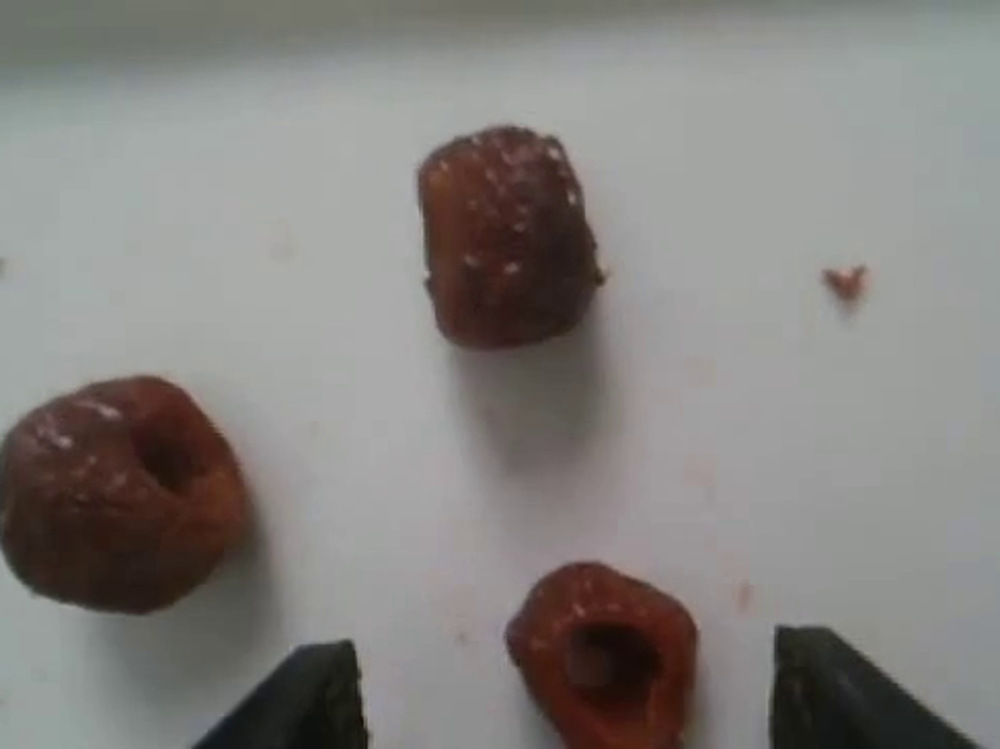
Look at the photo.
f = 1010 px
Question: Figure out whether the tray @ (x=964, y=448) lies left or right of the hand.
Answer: right

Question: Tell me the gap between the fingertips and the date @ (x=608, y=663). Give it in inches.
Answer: My estimate: 0.5 inches.

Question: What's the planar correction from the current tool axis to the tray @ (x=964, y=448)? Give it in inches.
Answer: Shift 2.0 inches to the right and 1.0 inches up.

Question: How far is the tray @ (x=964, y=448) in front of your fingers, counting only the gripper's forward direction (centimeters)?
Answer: The tray @ (x=964, y=448): 1.8 centimeters.

